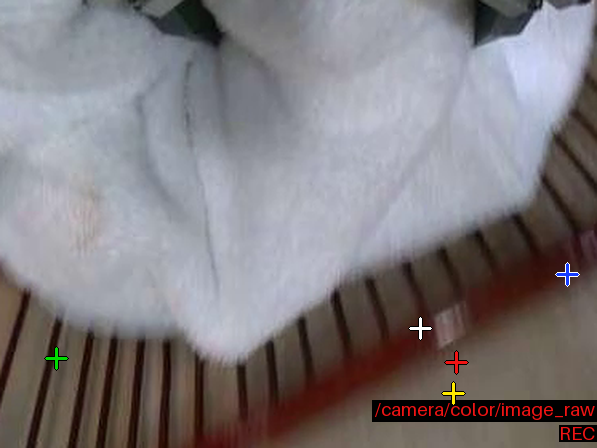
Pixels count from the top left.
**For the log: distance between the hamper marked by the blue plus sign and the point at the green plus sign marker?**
267 millimeters

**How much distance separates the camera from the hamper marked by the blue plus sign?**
222 millimeters

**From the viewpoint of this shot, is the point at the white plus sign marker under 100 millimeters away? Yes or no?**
No

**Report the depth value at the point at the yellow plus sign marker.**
230 millimeters

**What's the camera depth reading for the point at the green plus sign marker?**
302 millimeters

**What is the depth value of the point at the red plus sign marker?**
236 millimeters

